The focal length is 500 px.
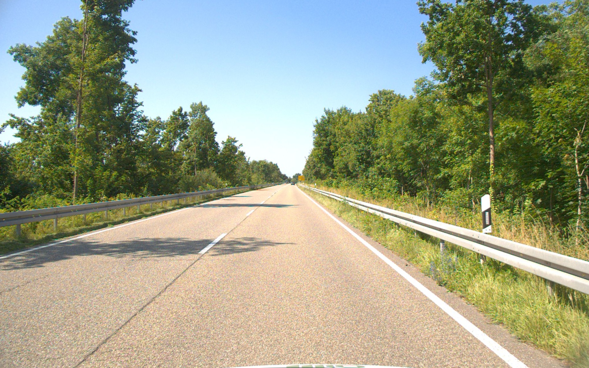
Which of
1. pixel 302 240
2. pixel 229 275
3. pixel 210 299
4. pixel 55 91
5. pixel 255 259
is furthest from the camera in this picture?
pixel 55 91

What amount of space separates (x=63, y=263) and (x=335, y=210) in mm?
16564

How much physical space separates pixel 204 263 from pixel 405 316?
4.59 meters

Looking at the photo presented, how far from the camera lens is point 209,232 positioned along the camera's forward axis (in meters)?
14.7

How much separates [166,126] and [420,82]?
48.5 metres

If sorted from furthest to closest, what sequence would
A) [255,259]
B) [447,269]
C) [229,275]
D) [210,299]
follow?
[255,259] > [229,275] > [447,269] > [210,299]

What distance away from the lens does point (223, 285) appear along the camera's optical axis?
733 centimetres

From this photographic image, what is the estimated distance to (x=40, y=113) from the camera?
40.2 metres

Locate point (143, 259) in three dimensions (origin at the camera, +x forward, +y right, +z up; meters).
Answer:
(9.76, -3.08, -1.47)

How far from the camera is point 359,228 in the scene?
641 inches

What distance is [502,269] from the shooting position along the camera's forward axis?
277 inches

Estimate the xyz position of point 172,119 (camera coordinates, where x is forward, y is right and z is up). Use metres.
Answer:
(64.42, -16.44, 7.59)

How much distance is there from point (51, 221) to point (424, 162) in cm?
2108

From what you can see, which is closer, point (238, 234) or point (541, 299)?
point (541, 299)

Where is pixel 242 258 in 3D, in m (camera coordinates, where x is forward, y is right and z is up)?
(9.88, -1.13, -1.46)

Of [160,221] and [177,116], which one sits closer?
[160,221]

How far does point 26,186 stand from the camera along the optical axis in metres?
26.7

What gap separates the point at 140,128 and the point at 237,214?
34291 mm

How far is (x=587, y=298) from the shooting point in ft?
17.1

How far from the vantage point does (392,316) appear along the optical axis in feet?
18.7

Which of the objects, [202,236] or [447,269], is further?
[202,236]

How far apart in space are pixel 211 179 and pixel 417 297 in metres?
65.8

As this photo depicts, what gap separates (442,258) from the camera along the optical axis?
8241mm
